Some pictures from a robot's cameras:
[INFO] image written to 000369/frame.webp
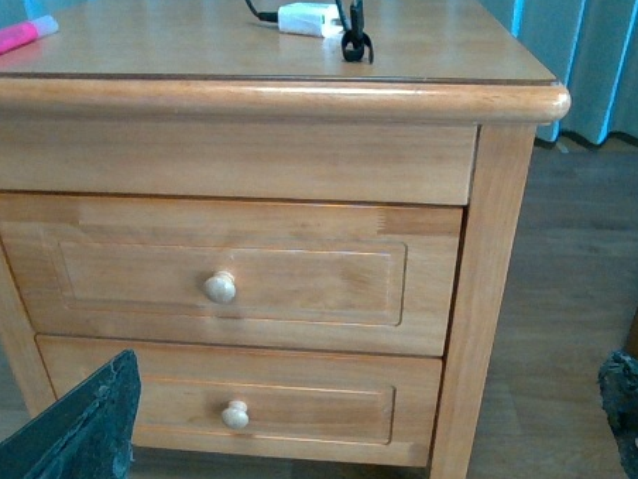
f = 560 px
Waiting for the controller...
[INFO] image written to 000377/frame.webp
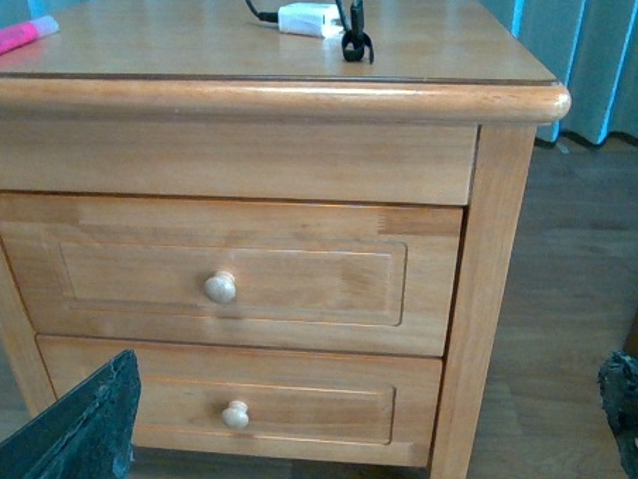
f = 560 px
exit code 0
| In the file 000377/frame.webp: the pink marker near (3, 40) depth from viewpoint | 0.440 m |
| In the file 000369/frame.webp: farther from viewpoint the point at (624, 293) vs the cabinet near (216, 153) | The point at (624, 293) |
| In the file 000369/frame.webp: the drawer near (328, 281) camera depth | 0.453 m |
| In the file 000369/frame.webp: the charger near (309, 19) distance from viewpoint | 0.480 m |
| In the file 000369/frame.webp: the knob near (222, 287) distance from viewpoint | 0.443 m |
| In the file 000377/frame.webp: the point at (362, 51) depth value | 0.399 m |
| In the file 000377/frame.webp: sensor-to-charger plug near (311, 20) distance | 0.479 m |
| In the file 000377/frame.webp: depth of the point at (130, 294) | 0.477 m |
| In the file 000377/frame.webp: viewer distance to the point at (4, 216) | 0.445 m |
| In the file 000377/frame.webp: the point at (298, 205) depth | 0.418 m |
